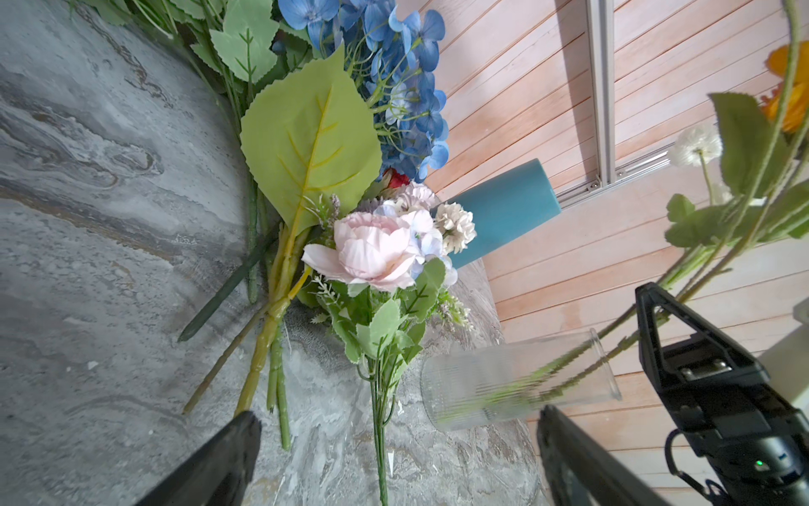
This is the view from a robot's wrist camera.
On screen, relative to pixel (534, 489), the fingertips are higher.
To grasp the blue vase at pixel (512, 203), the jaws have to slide right.
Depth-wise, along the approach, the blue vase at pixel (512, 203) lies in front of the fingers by 27.5 cm.
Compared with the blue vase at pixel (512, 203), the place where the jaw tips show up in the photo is lower.
